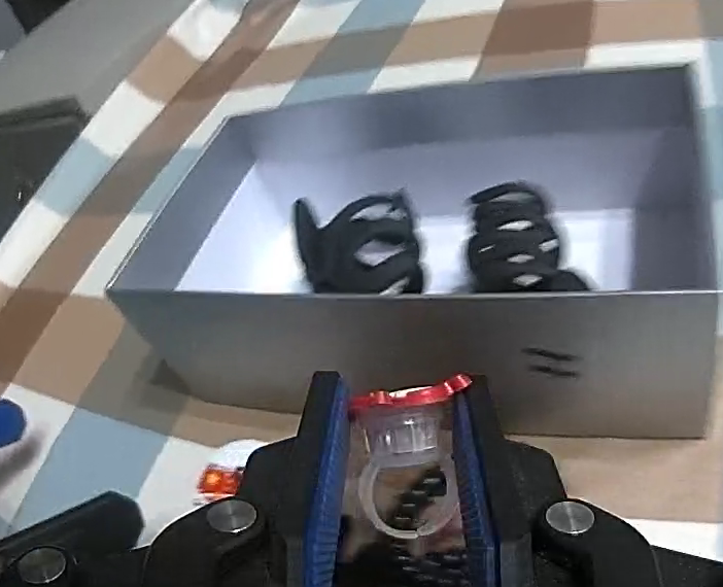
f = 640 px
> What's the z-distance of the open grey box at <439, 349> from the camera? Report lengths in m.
0.161 m
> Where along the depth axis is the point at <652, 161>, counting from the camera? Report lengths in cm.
19.7 cm
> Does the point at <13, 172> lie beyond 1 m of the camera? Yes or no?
no
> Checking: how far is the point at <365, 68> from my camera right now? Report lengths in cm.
37.9 cm
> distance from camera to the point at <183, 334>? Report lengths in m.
0.197 m
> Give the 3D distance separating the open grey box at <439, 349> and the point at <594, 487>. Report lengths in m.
0.060 m
